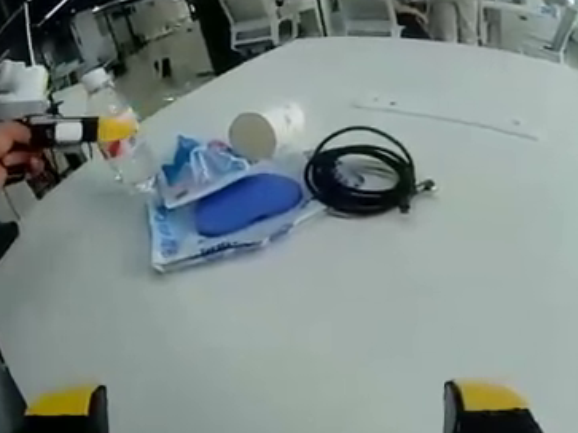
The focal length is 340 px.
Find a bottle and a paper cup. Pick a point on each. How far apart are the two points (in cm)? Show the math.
Bottle: pixel (126, 150), depth ~ 37.4 cm
Paper cup: pixel (260, 134), depth ~ 37.0 cm
Difference across the image ~ 16.6 cm
Depth difference = 37.4 - 37.0 = 0.4 cm
Straight-line distance = sqrt(difference across the image**2 + depth difference**2) = sqrt(16.6**2 + 0.4**2) = 16.6 cm
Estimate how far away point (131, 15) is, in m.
4.194
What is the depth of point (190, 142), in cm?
32.8
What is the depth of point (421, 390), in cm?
17.6
